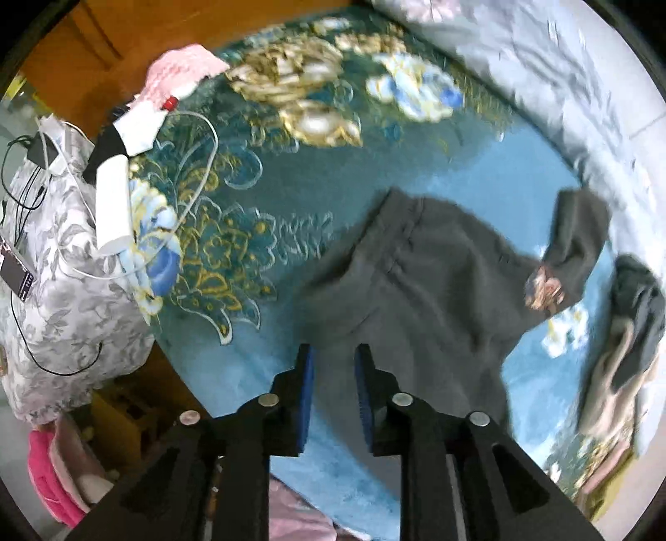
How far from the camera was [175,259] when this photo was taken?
0.30m

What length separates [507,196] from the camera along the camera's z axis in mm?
319

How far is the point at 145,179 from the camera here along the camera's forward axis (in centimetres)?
30.1

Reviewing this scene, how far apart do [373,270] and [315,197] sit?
4.64 inches

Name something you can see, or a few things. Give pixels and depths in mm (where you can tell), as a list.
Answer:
- dark grey garment (420,286): 295 mm
- teal flowered bedspread (265,199): 311 mm
- grey quilt (582,83)

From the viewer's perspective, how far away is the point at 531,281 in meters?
0.29

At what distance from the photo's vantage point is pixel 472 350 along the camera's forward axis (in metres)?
0.28

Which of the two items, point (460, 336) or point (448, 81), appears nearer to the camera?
point (460, 336)

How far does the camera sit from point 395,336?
0.29 meters

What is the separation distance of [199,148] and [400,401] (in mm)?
418

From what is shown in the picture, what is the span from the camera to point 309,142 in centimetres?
32.5

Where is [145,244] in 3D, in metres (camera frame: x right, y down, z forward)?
(-0.267, -0.058, 0.292)

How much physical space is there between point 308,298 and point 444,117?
0.37 metres

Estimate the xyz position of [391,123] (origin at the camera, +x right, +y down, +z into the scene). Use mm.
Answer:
(93, -251, 332)

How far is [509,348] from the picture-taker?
0.28 metres

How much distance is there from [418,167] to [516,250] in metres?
0.19

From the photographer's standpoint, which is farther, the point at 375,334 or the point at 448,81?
the point at 448,81
